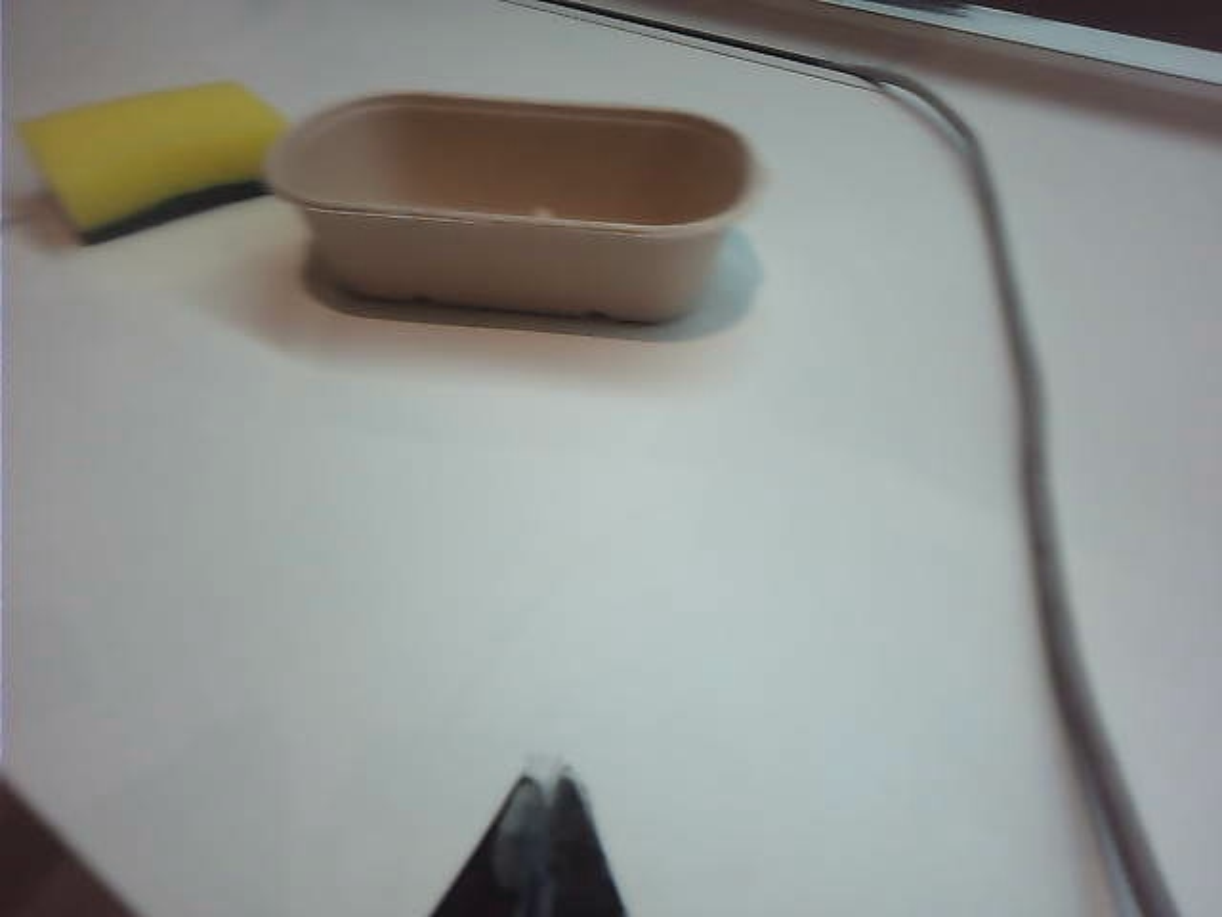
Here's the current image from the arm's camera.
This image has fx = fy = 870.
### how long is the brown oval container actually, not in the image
6.5 in

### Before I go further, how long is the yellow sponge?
4.1 in

